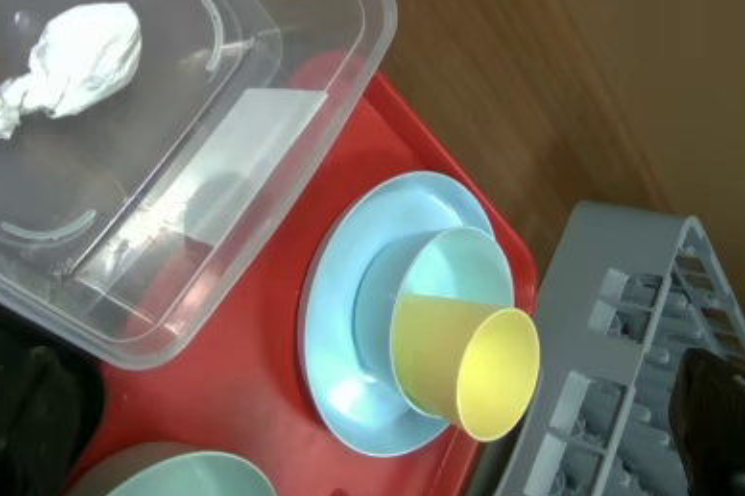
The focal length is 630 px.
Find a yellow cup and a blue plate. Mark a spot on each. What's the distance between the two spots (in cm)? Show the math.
Yellow cup: pixel (463, 343), depth ≈ 33.5 cm
Blue plate: pixel (421, 202), depth ≈ 42.5 cm
Gap across the image ≈ 7.1 cm
Depth gap = 42.5 − 33.5 = 9.0 cm
Straight-line distance = √(gap across the image² + depth gap²) = √(7.1² + 9.0²) = 11.5 cm
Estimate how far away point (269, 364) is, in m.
0.355
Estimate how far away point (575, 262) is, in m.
0.543
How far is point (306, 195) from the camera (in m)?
0.371
